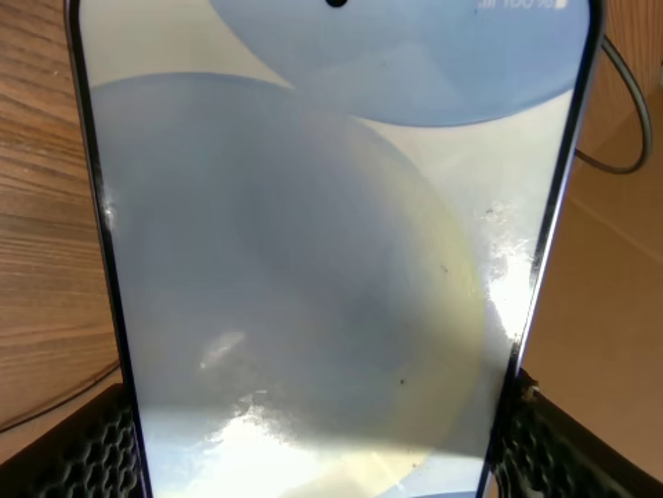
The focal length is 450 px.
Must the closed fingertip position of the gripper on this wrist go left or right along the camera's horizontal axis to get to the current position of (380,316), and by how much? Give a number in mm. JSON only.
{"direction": "right", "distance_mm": 17}

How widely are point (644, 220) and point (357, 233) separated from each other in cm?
82.5

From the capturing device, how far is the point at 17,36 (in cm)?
18.7

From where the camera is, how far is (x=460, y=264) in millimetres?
79

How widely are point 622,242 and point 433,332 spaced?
2.635 ft

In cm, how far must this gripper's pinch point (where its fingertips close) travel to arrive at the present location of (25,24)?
20.5

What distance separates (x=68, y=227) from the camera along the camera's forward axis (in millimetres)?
266

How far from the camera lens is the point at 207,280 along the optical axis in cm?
7.7

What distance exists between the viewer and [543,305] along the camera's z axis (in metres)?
0.80

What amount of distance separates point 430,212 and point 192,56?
44mm

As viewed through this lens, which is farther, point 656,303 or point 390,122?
point 656,303

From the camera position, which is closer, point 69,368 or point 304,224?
point 304,224

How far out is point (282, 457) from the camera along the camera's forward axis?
9.3 cm

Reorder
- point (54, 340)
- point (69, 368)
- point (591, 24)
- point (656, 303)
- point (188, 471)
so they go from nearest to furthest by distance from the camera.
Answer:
point (591, 24), point (188, 471), point (54, 340), point (69, 368), point (656, 303)

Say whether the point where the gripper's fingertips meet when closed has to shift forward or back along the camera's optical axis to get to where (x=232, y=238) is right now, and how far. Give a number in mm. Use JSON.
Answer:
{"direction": "back", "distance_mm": 20}

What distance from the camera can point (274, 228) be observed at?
0.07 meters

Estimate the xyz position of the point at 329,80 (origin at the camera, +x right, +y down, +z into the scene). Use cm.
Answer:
(0.0, -2.5, 6.7)

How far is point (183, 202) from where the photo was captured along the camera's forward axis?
72 millimetres

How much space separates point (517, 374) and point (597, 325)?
781mm

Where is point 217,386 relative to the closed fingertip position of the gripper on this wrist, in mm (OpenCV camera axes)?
(-14, -7, -9)

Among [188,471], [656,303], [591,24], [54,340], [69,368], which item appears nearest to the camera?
[591,24]

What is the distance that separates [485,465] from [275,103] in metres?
0.08

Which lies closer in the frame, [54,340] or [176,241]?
[176,241]

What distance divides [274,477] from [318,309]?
0.138 ft

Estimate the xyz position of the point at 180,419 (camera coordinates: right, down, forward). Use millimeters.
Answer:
(-31, 34, 88)

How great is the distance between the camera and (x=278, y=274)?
7.8 centimetres

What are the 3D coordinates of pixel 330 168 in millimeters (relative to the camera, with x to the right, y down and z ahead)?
(0, -13, 72)
